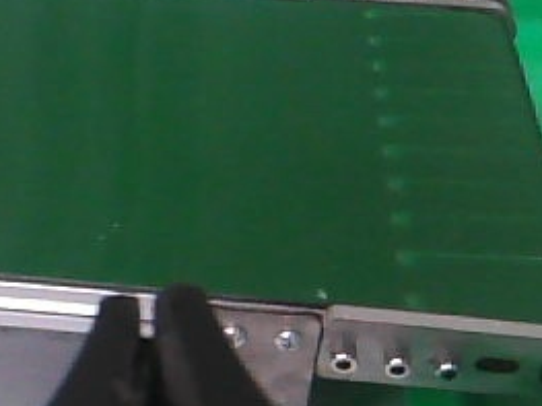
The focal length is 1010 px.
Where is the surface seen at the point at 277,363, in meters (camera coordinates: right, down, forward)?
(0.001, 0.046, 0.300)

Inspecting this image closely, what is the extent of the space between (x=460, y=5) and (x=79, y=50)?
14.9 centimetres

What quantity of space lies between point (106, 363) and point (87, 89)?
0.846ft

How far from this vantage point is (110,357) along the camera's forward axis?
0.096 metres

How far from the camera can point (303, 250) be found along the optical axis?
0.995 ft

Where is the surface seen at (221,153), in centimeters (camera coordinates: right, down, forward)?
(-1.6, -1.6, 32.8)

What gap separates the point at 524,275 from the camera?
12.03 inches

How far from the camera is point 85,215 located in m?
0.303

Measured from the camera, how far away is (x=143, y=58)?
35.7 centimetres

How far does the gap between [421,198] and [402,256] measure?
0.085 feet

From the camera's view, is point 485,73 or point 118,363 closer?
point 118,363

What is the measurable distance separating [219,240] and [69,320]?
0.050 meters

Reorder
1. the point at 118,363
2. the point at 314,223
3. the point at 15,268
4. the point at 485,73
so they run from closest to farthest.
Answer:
the point at 118,363
the point at 15,268
the point at 314,223
the point at 485,73

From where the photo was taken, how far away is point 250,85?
353 mm

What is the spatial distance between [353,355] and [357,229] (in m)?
0.039

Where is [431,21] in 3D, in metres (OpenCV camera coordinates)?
(0.061, -0.069, 0.389)

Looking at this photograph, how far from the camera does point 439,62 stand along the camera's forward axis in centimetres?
37.3

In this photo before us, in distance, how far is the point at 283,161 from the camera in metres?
0.329

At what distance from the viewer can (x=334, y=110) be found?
1.143 feet

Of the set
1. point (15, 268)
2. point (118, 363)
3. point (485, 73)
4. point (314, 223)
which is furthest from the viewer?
point (485, 73)

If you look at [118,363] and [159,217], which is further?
[159,217]

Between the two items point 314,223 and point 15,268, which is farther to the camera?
point 314,223

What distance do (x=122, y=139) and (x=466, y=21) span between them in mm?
146
